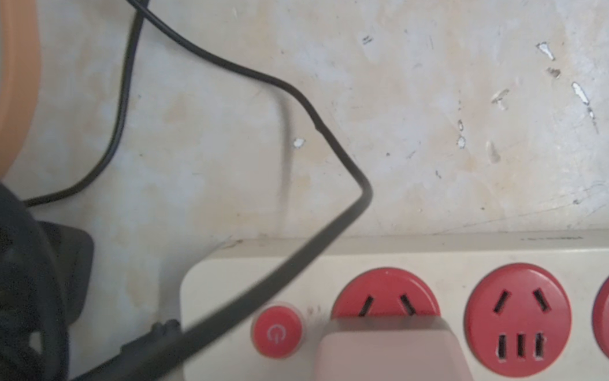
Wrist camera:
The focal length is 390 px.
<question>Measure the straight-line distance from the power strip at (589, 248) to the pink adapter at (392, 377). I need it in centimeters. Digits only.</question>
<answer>8.4</answer>
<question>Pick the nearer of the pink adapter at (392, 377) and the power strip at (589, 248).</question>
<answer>pink adapter</answer>
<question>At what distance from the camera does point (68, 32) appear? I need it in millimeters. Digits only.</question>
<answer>160</answer>
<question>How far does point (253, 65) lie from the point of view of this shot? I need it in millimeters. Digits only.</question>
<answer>153</answer>
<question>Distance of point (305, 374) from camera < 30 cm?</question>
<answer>yes</answer>
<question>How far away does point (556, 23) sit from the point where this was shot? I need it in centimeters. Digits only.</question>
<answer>13.6</answer>
